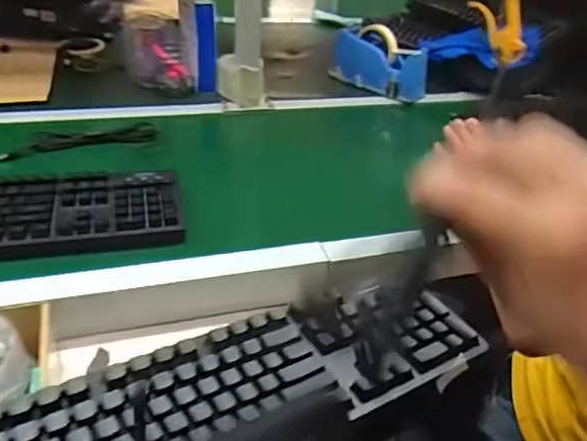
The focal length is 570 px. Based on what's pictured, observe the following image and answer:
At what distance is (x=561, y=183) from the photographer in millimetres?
209

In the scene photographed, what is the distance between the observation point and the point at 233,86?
104.5cm

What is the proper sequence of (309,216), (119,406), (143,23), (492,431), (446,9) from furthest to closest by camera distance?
(446,9) → (309,216) → (143,23) → (492,431) → (119,406)

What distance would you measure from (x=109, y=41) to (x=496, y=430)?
107.8 centimetres

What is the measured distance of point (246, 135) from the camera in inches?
44.90

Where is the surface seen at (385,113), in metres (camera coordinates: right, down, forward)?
(0.181, -0.209, 1.106)

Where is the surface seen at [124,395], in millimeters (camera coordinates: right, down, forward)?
(-124, 130, 429)

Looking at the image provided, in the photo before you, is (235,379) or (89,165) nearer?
(235,379)

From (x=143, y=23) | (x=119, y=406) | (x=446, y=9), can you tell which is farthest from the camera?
(x=446, y=9)

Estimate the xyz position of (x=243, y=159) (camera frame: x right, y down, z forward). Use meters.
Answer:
(-0.099, -0.124, 1.156)

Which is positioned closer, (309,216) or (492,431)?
(492,431)

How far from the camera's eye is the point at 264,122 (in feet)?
3.728

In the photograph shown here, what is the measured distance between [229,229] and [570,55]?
2.562 feet

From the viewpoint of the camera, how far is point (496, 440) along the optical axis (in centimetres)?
82.9

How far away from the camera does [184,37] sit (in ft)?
3.419

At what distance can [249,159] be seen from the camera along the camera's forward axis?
45.56 inches

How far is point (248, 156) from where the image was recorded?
1155mm

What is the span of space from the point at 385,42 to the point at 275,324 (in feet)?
2.543

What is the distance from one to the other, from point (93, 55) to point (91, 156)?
0.448 metres

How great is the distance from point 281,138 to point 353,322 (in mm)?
689

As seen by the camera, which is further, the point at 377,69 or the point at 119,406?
the point at 377,69

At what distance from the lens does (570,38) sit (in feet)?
3.652

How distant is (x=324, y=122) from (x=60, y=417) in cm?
83.2
